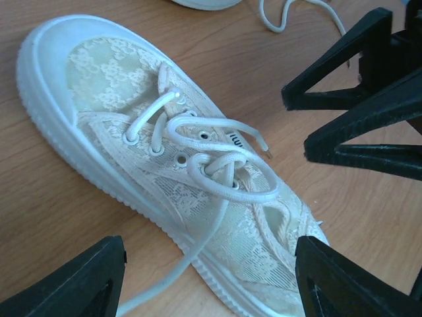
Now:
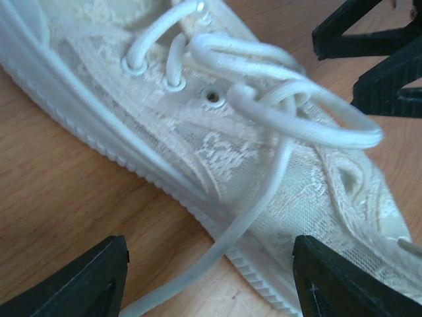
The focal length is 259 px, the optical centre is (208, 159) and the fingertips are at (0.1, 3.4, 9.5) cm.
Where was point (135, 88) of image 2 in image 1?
[130, 154]
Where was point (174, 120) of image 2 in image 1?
[154, 175]
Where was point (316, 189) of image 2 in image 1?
[248, 224]
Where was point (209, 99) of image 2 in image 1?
[179, 161]
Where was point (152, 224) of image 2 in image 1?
[141, 245]
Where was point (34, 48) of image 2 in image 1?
[67, 127]
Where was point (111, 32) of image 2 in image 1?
[116, 117]
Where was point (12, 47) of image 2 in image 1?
[52, 125]
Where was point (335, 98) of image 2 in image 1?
[262, 163]
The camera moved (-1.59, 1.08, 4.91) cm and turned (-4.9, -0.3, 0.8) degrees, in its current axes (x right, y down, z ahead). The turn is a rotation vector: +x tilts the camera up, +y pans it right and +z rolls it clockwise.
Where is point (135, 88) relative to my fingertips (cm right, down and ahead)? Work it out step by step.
Match in image 1: (130, 154)
Lens distortion: small
With the camera's turn undone = (130, 154) rotated by (4.9, 0.3, -0.8) degrees = (131, 133)
Disparity in y = 133 - 88 = 45 px
Pixels from centre = 133 - 159 = -26 px
Depth = (focal length * move down - pixels from centre * move ahead) / disparity = (259 * 1.08 - (-26) * 4.91) / 45 = (279.72 - (-127.66)) / 45 = 407.38 / 45 = 9.1 cm
Right of the camera = (x - centre x) * depth / focal length = (135 - 208) * 9.1 / 259 = -2.6 cm
Down from the camera = (y - centre y) * depth / focal length = (88 - 159) * 9.1 / 259 = -2.5 cm
Offset = (right, down, depth) - fingertips = (-2.6, -2.5, 9.1) - (0.1, 3.4, 9.5) = (-2.7, -5.9, -0.4) cm
Between the fingers? no
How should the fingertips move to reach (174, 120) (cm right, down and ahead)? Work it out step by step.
Match in image 1: (154, 175)
Lens distortion: small
With the camera's turn undone = (154, 175) rotated by (4.9, 0.3, -0.8) degrees = (156, 154)
Disparity in y = 154 - 120 = 34 px
Pixels from centre = 154 - 159 = -5 px
Depth = (focal length * move down - pixels from centre * move ahead) / disparity = (259 * 1.08 - (-5) * 4.91) / 34 = (279.72 - (-24.55)) / 34 = 304.27 / 34 = 8.9 cm
Right of the camera = (x - centre x) * depth / focal length = (174 - 208) * 8.9 / 259 = -1.2 cm
Down from the camera = (y - centre y) * depth / focal length = (120 - 159) * 8.9 / 259 = -1.3 cm
Offset = (right, down, depth) - fingertips = (-1.2, -1.3, 8.9) - (0.1, 3.4, 9.5) = (-1.3, -4.7, -0.6) cm
Between the fingers? no
